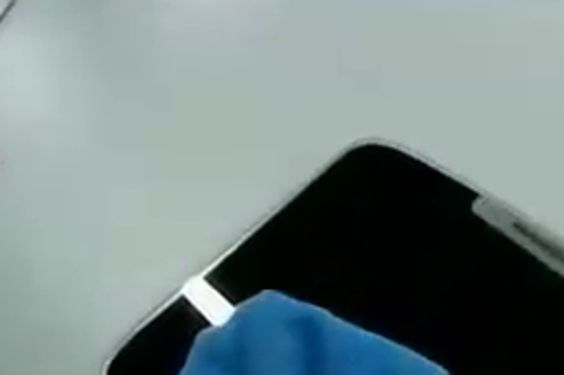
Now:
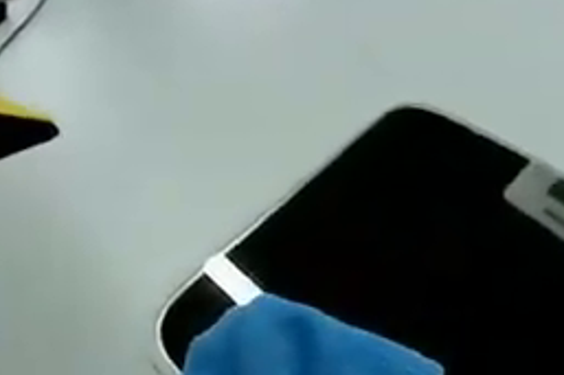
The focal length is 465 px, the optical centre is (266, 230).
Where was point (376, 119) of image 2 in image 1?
[341, 154]
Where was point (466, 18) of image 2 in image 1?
[439, 43]
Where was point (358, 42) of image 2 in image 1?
[325, 67]
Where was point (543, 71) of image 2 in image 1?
[517, 102]
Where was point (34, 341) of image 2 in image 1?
out of view
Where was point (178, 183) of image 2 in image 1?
[132, 216]
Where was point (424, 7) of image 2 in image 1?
[396, 30]
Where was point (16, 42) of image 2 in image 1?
out of view
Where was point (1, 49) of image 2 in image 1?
out of view
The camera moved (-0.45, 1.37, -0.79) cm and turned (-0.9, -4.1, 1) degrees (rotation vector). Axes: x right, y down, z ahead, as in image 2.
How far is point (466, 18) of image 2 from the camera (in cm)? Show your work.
In image 1: (439, 43)
Lens distortion: too large to triangulate
Estimated depth ≈ 26.1 cm
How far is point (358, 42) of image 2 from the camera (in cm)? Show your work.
In image 1: (325, 67)
Lens distortion: too large to triangulate
Estimated depth ≈ 26.1 cm
